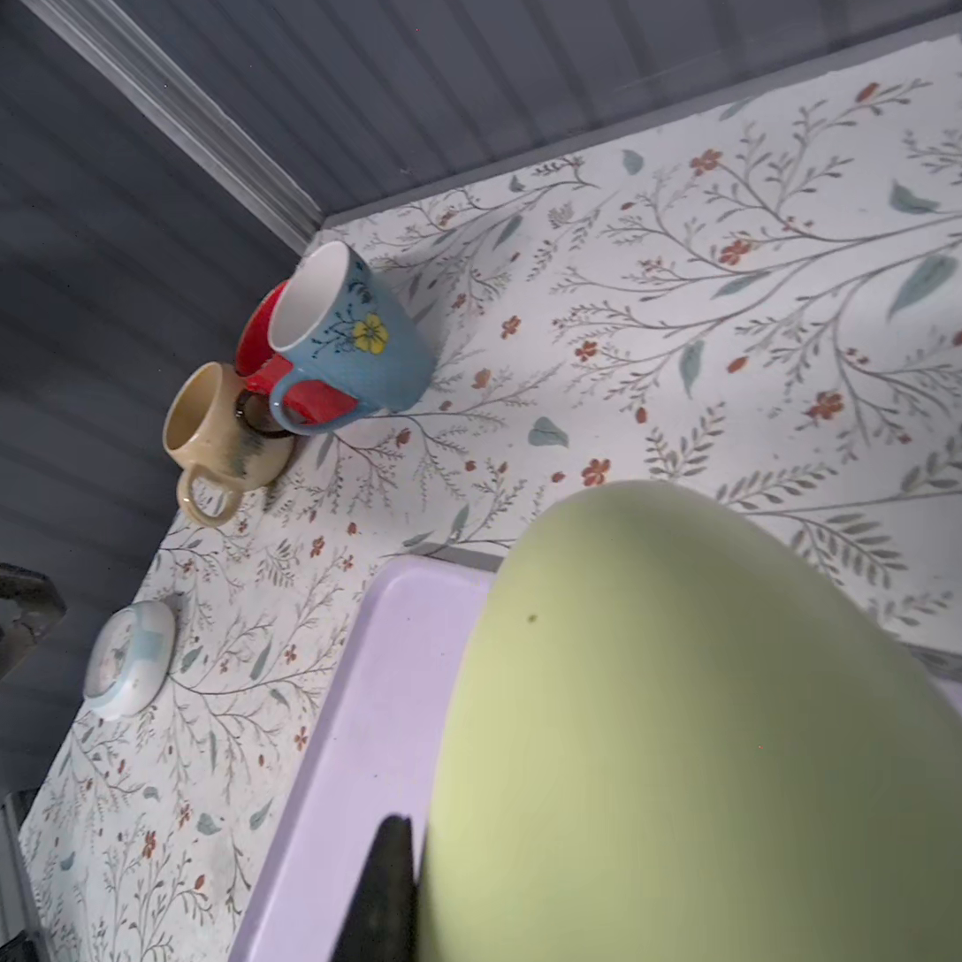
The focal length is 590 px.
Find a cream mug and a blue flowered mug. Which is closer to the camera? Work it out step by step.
Cream mug: pixel (222, 454), depth ≈ 49.3 cm
Blue flowered mug: pixel (346, 336), depth ≈ 38.6 cm
Depths: 38.6 < 49.3
Closer: blue flowered mug
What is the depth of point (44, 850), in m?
0.563
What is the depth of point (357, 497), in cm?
45.7
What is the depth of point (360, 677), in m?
0.374
